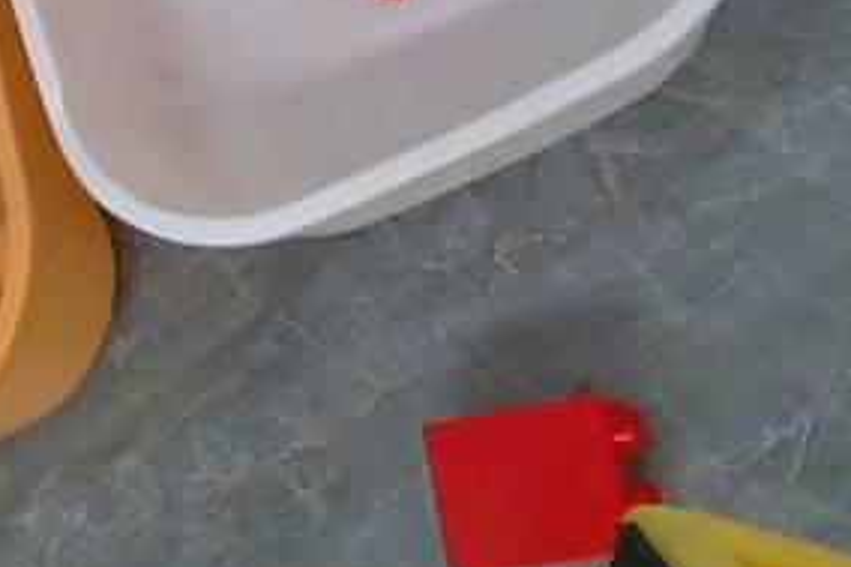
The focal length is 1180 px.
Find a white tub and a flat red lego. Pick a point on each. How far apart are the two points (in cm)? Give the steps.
White tub: pixel (660, 25), depth ≈ 22.0 cm
Flat red lego: pixel (534, 484), depth ≈ 23.9 cm
Difference in the image plane ≈ 9.4 cm
Depth difference = 23.9 − 22.0 = 1.9 cm
Straight-line distance = √(difference in the image plane² + depth difference²) = √(9.4² + 1.9²) = 9.6 cm
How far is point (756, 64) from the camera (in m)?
0.273
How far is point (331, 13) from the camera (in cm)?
31.5
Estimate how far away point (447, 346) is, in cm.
28.4
